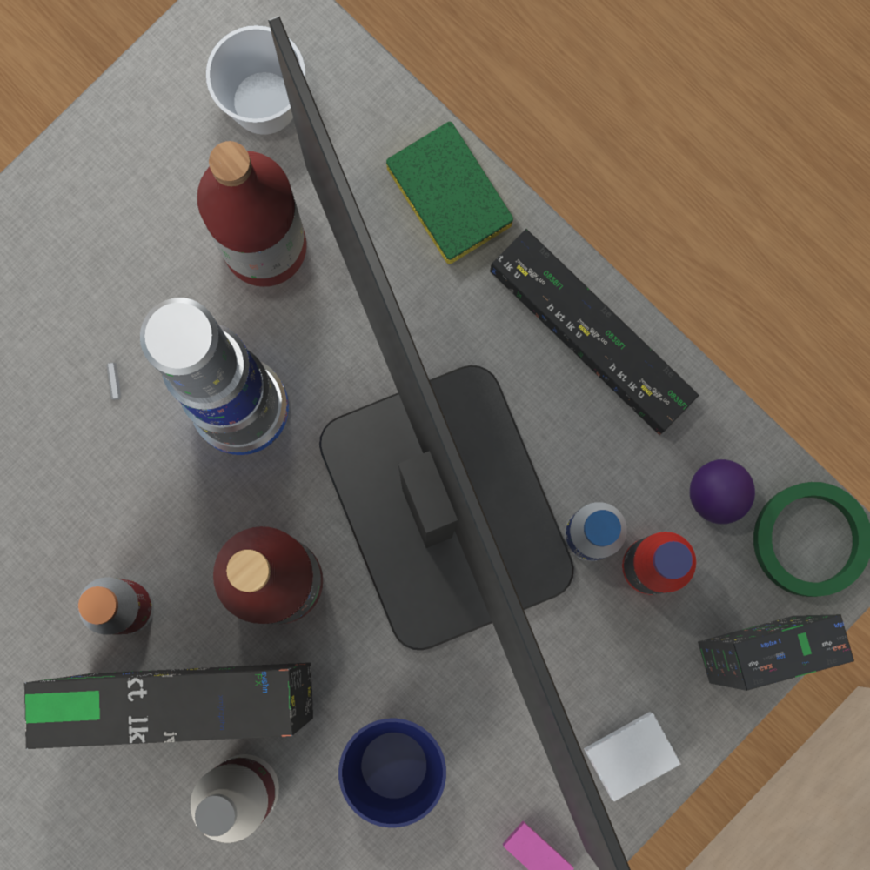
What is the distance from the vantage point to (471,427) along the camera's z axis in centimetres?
162.9

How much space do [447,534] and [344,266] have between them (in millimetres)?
284

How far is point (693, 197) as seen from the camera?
2604mm

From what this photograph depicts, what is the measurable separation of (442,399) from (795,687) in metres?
1.09

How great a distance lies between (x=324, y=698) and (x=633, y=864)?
40.57 inches

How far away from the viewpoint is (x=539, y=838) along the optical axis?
1.58 meters

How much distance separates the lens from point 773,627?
1506 mm

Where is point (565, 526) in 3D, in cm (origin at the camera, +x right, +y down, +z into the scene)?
(11.6, 8.1, 162.5)

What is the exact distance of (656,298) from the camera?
2.59 metres

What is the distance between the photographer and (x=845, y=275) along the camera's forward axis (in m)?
2.59

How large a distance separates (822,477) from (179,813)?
0.64 metres

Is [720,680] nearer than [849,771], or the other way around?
[720,680]

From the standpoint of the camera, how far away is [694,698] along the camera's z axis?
1.61 m

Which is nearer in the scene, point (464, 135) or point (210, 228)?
point (210, 228)

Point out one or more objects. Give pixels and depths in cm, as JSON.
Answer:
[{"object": "bottle", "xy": [267, 577], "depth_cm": 132.6}]

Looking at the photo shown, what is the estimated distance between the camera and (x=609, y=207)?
102.45 inches

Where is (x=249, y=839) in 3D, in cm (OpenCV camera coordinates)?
(-16.2, 35.2, 160.0)
